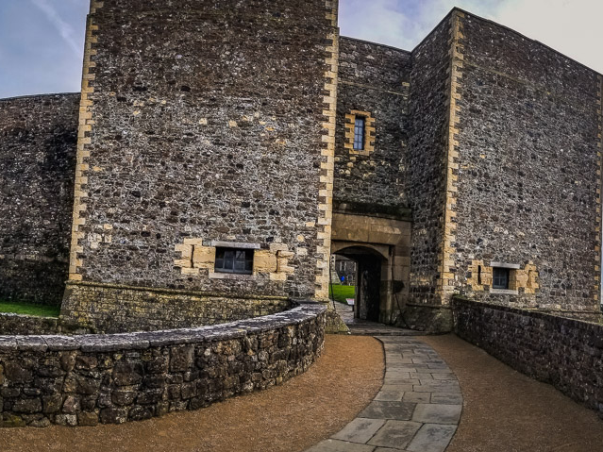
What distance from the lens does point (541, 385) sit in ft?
23.5

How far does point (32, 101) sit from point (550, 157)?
17849 mm

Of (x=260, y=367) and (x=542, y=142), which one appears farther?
(x=542, y=142)

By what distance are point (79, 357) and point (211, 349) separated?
1409mm

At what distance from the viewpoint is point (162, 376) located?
5.28m

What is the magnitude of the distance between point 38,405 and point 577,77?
17.6 metres

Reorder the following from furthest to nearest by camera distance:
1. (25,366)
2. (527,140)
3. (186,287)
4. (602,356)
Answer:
(527,140), (186,287), (602,356), (25,366)

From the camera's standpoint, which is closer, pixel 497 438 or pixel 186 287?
pixel 497 438

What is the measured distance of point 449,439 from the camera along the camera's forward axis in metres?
5.27

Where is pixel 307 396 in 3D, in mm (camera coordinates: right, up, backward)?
(79, -2228, -6533)

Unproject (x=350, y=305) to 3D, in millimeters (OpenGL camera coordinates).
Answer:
(2477, -3973, -24922)

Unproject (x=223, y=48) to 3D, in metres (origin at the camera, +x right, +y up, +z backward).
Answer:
(-1.94, 4.41, -12.33)

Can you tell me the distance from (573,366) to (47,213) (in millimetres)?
16259

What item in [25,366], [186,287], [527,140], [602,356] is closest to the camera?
[25,366]

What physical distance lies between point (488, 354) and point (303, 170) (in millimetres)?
5932

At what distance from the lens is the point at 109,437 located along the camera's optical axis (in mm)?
4736

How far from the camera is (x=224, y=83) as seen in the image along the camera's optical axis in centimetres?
1228

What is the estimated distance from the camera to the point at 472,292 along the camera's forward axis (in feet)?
44.3

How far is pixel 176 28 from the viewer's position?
12.3 metres

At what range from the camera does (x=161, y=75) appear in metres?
12.3

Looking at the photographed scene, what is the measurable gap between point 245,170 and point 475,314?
251 inches

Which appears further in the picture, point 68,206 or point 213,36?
point 68,206

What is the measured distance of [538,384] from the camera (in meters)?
7.22
